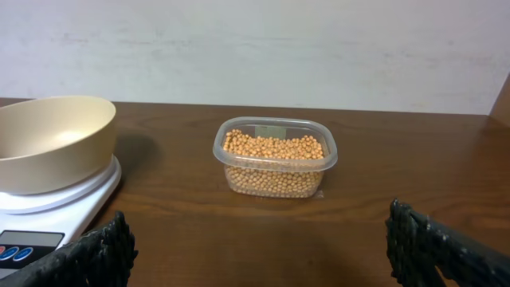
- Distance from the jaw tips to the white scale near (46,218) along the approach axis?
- 0.149 m.
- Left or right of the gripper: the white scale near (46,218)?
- Left.
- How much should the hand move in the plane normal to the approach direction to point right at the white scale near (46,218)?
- Left by 0.228 m, down by 0.123 m.
